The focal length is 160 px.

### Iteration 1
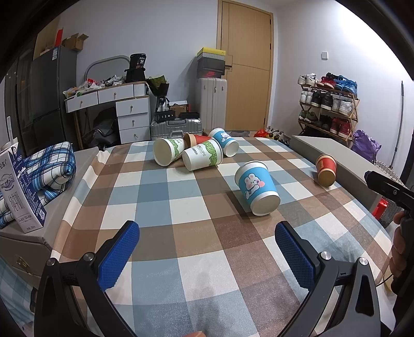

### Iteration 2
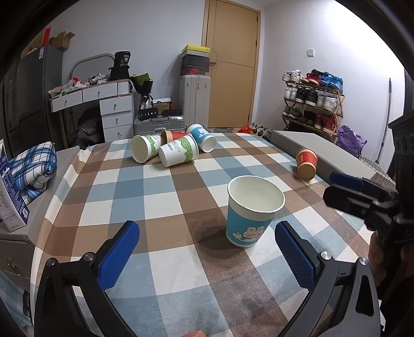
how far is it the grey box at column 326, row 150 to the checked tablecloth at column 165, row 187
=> 0.57 meters
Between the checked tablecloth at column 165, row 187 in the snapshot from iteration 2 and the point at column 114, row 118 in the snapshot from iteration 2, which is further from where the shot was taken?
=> the point at column 114, row 118 in the snapshot from iteration 2
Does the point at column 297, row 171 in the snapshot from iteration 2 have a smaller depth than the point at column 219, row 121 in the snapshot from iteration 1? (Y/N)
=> Y
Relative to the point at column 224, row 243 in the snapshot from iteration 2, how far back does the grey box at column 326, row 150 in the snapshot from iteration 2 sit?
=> 0.27 meters
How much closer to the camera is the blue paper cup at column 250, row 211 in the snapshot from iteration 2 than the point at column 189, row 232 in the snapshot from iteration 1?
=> 0.07 meters
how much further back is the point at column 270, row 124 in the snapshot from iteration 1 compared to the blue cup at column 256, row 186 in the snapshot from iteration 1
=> 2.08 meters
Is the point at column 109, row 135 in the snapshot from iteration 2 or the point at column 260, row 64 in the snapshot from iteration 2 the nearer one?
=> the point at column 109, row 135 in the snapshot from iteration 2
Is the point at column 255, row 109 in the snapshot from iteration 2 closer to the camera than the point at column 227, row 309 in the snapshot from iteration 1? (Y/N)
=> N
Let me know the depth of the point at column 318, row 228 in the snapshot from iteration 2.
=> 0.23 meters
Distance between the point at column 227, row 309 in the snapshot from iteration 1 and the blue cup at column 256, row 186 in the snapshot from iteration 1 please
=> 0.19 meters
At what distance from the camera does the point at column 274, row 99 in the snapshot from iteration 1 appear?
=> 2.12 meters
